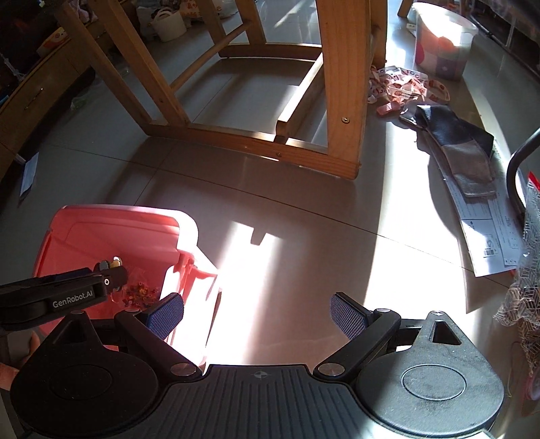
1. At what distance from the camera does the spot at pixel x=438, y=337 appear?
72mm
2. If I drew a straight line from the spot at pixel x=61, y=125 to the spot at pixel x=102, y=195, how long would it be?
782mm
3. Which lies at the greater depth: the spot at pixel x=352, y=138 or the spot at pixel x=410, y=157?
the spot at pixel x=410, y=157
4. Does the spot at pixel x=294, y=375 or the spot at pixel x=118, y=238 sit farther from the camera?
the spot at pixel x=118, y=238
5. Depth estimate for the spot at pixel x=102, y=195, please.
518mm
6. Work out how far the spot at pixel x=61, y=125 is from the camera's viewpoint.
848mm
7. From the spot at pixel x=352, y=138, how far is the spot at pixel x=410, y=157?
165mm
